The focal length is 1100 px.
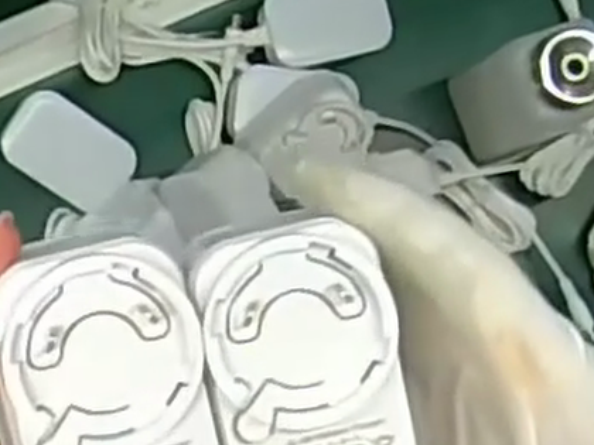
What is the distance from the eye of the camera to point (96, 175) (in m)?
0.591

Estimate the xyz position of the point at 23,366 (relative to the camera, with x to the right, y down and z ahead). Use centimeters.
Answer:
(-5.3, 2.8, 20.7)

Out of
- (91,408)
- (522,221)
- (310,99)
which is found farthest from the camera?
(522,221)

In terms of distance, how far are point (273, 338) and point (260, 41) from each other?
400mm

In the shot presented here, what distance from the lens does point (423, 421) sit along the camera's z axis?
0.884 feet

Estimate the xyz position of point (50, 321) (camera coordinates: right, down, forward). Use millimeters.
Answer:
(-48, 19, 210)

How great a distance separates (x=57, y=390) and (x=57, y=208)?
407 millimetres

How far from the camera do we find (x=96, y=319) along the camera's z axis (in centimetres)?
21.5

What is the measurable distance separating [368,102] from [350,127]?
0.068 meters

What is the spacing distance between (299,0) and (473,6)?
0.115 m

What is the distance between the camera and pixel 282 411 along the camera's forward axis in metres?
0.223

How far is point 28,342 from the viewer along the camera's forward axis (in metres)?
0.208

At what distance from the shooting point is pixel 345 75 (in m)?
0.627

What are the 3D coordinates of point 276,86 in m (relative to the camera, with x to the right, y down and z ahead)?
(-0.011, -0.074, 0.598)

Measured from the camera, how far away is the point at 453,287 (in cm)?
23.2

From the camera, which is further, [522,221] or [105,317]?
[522,221]

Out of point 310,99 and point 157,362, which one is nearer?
point 157,362

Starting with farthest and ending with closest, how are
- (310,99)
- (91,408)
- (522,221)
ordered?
(522,221) > (310,99) > (91,408)

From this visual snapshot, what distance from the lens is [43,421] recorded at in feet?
0.686

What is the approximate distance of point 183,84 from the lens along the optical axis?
624 millimetres

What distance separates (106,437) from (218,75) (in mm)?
419

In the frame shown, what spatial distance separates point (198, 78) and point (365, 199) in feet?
1.336

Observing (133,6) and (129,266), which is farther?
(133,6)
